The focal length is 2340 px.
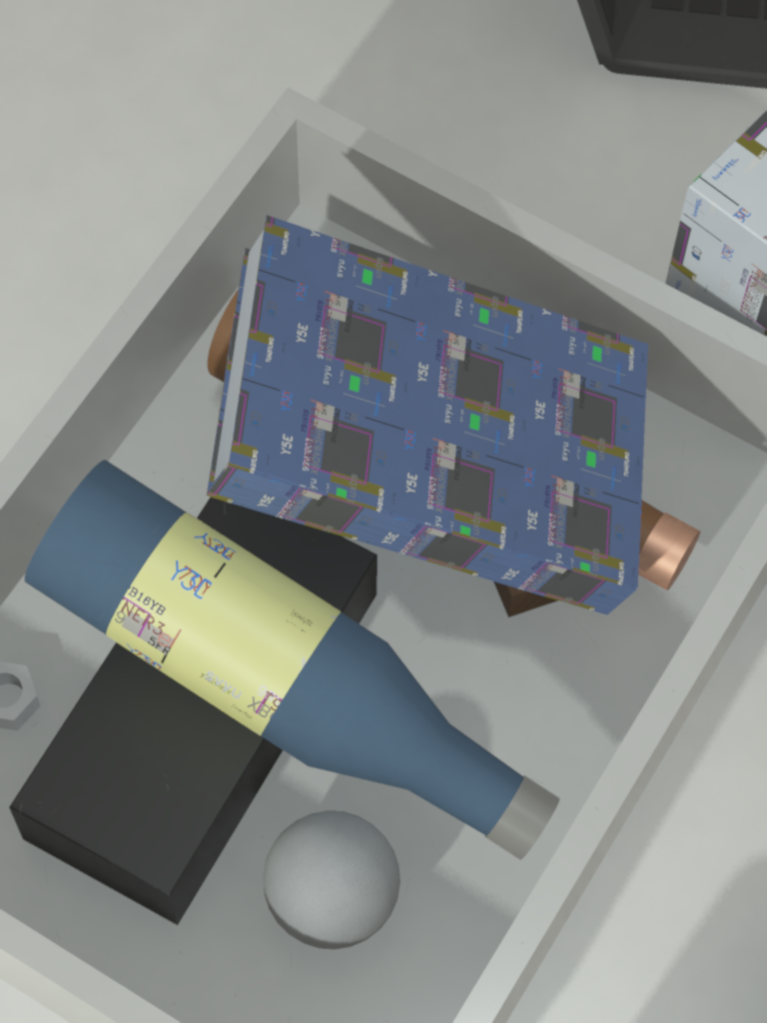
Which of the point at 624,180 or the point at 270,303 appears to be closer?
the point at 270,303

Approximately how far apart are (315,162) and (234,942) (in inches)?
14.36

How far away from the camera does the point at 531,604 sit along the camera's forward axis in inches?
41.16

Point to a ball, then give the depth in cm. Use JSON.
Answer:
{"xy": [332, 879], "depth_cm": 94.0}

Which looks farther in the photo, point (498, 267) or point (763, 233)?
point (498, 267)

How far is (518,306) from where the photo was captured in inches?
40.14

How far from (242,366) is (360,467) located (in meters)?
0.065

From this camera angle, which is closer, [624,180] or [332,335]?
[332,335]

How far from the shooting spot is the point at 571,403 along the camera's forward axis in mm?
1007

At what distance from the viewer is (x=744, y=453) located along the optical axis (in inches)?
42.74

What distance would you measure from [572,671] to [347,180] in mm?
254

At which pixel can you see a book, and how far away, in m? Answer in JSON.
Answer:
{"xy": [432, 419], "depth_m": 0.973}

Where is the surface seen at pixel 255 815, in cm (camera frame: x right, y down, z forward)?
(-5.5, 13.1, 100.9)

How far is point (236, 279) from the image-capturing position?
111.2cm

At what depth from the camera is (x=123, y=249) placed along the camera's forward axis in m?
1.132

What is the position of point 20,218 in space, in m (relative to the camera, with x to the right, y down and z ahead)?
(-0.177, -0.143, 1.139)

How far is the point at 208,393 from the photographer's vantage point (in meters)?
1.096

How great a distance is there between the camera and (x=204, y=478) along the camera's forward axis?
1077 mm

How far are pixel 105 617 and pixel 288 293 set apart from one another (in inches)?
6.11
